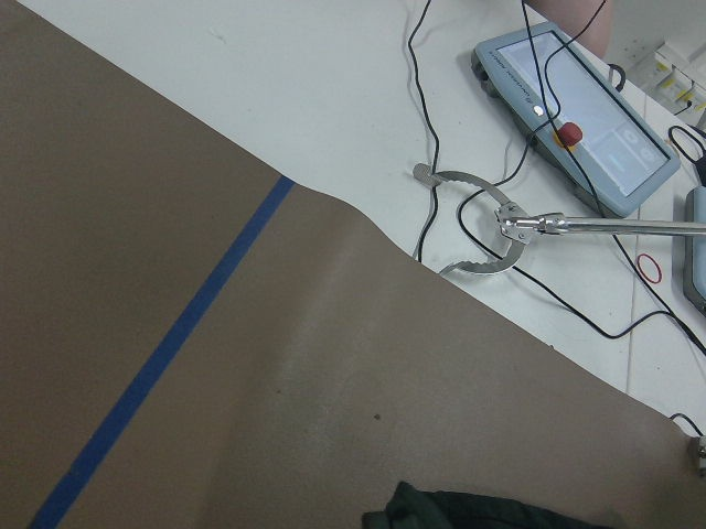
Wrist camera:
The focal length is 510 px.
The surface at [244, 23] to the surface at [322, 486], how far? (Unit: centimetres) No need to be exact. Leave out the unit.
49
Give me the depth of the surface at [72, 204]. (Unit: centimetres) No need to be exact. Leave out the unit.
28
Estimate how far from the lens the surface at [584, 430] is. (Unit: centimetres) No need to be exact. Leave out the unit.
36
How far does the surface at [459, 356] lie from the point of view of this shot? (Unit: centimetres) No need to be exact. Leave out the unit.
34
